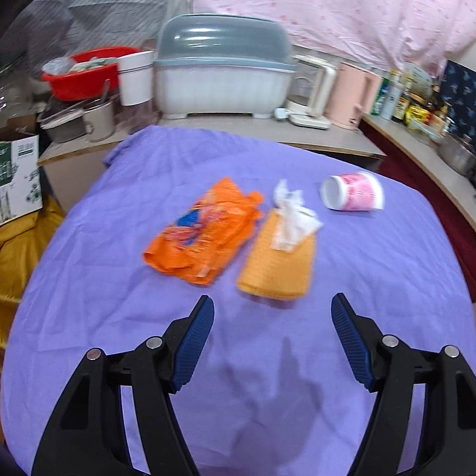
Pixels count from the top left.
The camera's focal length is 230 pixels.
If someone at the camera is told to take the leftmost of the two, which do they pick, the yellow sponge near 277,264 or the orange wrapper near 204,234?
the orange wrapper
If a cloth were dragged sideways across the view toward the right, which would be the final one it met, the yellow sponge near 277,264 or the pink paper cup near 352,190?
the pink paper cup
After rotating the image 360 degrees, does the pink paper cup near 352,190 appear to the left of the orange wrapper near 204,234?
no
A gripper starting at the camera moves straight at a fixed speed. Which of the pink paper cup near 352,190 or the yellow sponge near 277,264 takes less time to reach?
the yellow sponge
